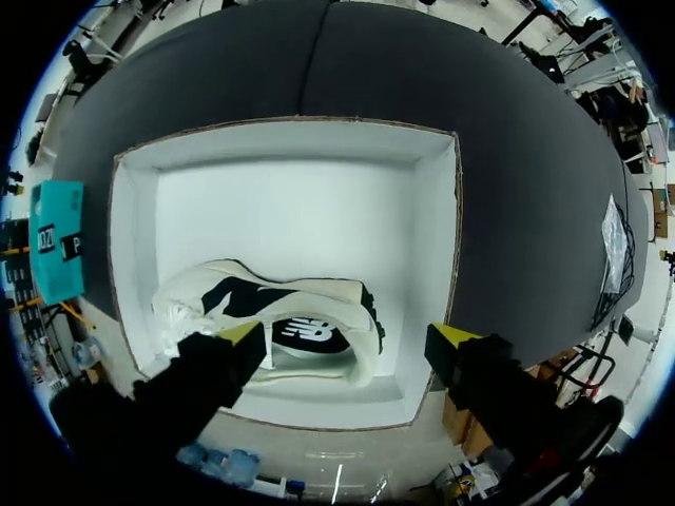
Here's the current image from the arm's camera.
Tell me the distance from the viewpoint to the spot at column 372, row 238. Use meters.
0.260
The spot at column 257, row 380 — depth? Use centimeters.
18.5
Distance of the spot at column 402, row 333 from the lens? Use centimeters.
26.7
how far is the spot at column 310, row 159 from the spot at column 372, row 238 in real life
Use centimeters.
12.0
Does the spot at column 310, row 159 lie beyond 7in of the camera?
Yes.
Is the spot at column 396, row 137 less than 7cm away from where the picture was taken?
No.
